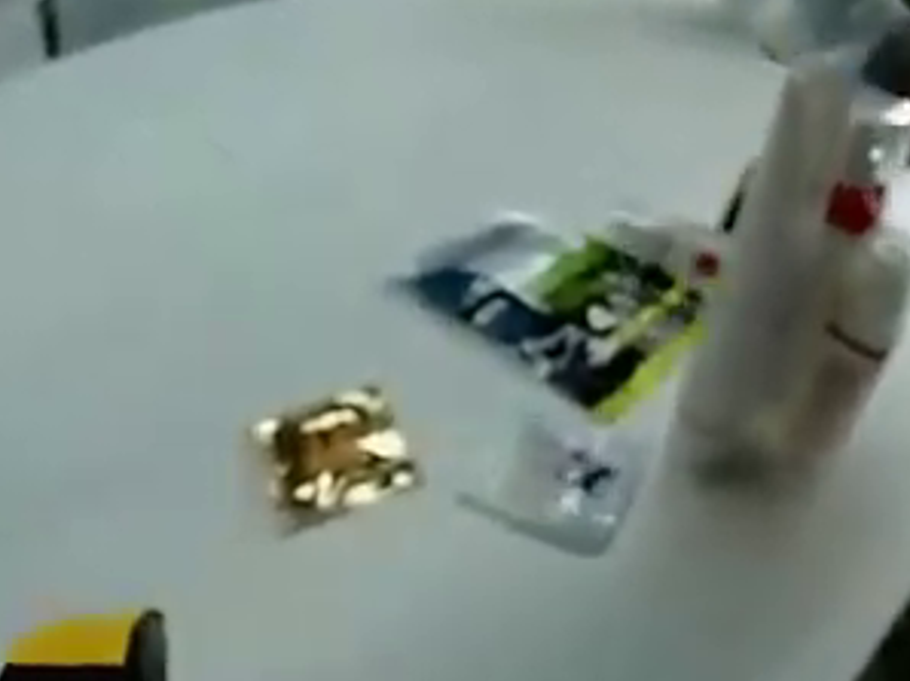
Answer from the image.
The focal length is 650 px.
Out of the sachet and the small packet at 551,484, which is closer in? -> The small packet, it seems.
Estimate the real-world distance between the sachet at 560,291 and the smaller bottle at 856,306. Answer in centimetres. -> Approximately 17.9 centimeters.
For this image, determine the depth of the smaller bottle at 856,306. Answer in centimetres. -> 21.9 centimeters from the camera.
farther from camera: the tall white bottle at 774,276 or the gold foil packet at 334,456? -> The gold foil packet is more distant.
